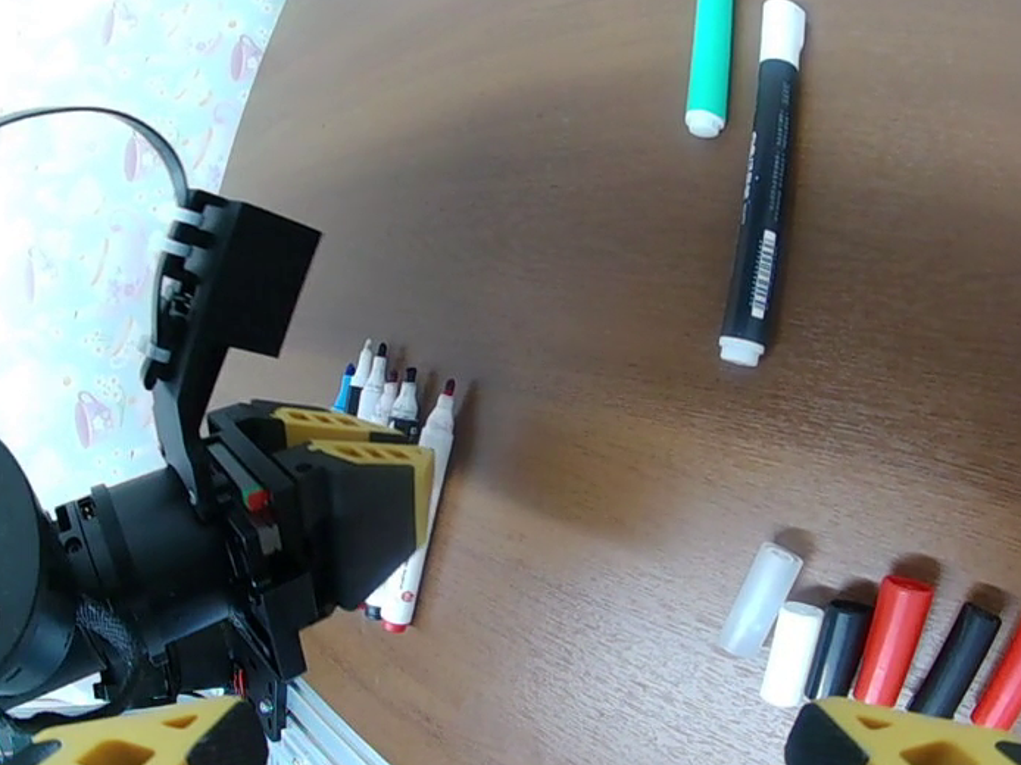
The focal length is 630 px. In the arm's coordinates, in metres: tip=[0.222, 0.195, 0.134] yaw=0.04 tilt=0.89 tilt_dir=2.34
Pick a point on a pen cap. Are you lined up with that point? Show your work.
Pen cap: pixel (771, 575)
Spot straight below the gripper: (782, 621)
Gap right in the image ≈ -0.005 m
Gap up in the image ≈ 0.013 m
Image right, in the arm's axes = (cos(yaw), sin(yaw)) = (cos(0.04), sin(0.04)) = (0.999, 0.040)
Image up, in the arm's axes = (-sin(yaw), cos(yaw)) = (-0.040, 0.999)
Move = gap right * image right + gap up * image up = -0.005 * (0.999, 0.040) + 0.013 * (-0.040, 0.999) = (-0.006, 0.013) m
New position = tip + move = (0.222, 0.195) + (-0.006, 0.013) = (0.216, 0.208) m
Distance to move = sqrt((-0.006)^2 + 0.013^2) = 0.014 m
Lined up (within 0.02 m)? 0.014 < 0.02, so yes
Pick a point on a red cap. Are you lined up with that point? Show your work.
Red cap: pixel (902, 603)
Spot straight below the gripper: (782, 621)
Gap right in the image ≈ 0.039 m
Gap up in the image ≈ 0.005 m
Image right, in the arm's axes = (cos(yaw), sin(yaw)) = (cos(0.04), sin(0.04)) = (0.999, 0.040)
Image up, in the arm's axes = (-sin(yaw), cos(yaw)) = (-0.040, 0.999)
Move = gap right * image right + gap up * image up = 0.039 * (0.999, 0.040) + 0.005 * (-0.040, 0.999) = (0.039, 0.007) m
New position = tip + move = (0.222, 0.195) + (0.039, 0.007) = (0.261, 0.202) m
Distance to move = sqrt(0.039^2 + 0.007^2) = 0.040 m
Lined up (within 0.02 m)? 0.040 >= 0.02, so no
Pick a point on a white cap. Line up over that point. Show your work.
White cap: pixel (784, 22)
Spot straight below the gripper: (782, 621)
Gap right in the image ≈ 0.031 m
Gap up in the image ≈ 0.207 m
Image right, in the arm's axes = (cos(yaw), sin(yaw)) = (cos(0.04), sin(0.04)) = (0.999, 0.040)
Image up, in the arm's axes = (-sin(yaw), cos(yaw)) = (-0.040, 0.999)
Move = gap right * image right + gap up * image up = 0.031 * (0.999, 0.040) + 0.207 * (-0.040, 0.999) = (0.023, 0.208) m
New position = tip + move = (0.222, 0.195) + (0.023, 0.208) = (0.245, 0.403) m
Distance to move = sqrt(0.023^2 + 0.208^2) = 0.209 m
Lined up to begin with (within 0.02 m)? 0.209 >= 0.02, so no
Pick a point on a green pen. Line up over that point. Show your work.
Green pen: pixel (706, 109)
Spot straight below the gripper: (782, 621)
Gap right in the image ≈ -0.009 m
Gap up in the image ≈ 0.177 m
Image right, in the arm's axes = (cos(yaw), sin(yaw)) = (cos(0.04), sin(0.04)) = (0.999, 0.040)
Image up, in the arm's axes = (-sin(yaw), cos(yaw)) = (-0.040, 0.999)
Move = gap right * image right + gap up * image up = -0.009 * (0.999, 0.040) + 0.177 * (-0.040, 0.999) = (-0.016, 0.176) m
New position = tip + move = (0.222, 0.195) + (-0.016, 0.176) = (0.206, 0.371) m
Distance to move = sqrt((-0.016)^2 + 0.176^2) = 0.177 m
Lined up to begin with (within 0.02 m)? 0.177 >= 0.02, so no
